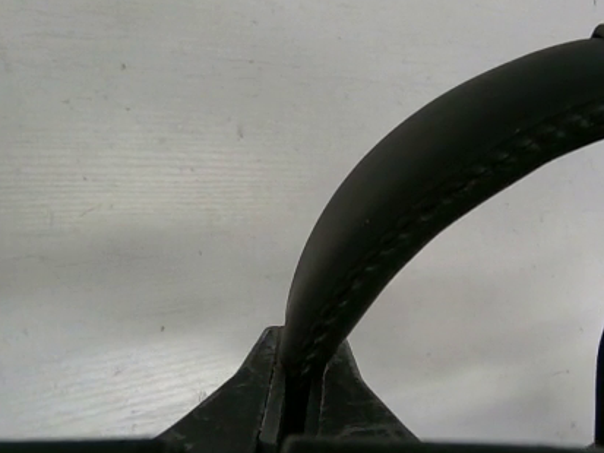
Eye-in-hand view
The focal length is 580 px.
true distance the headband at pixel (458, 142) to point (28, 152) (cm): 24.8
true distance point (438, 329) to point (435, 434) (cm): 7.6
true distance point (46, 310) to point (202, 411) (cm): 22.4
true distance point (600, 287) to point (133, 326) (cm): 39.5
